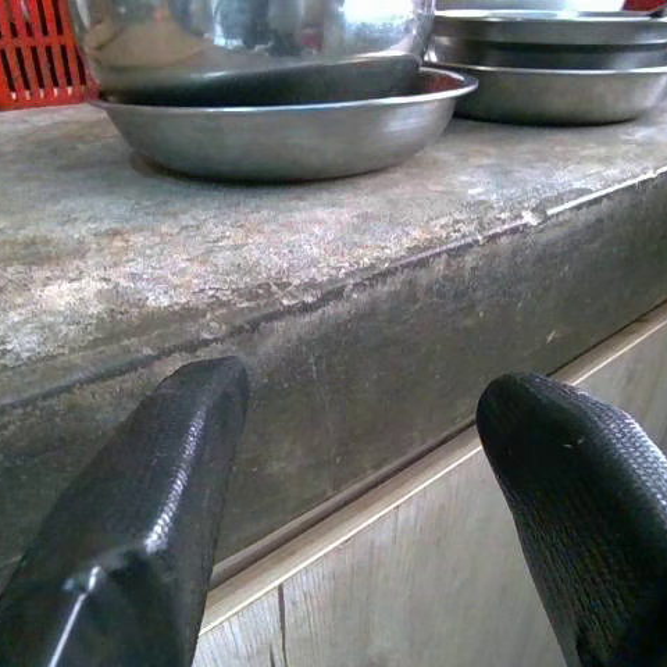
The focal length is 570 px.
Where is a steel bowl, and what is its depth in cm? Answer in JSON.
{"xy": [159, 52], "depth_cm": 18.7}
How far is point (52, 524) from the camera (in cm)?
6.0
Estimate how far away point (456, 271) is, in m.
0.170
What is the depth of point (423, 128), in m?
0.214
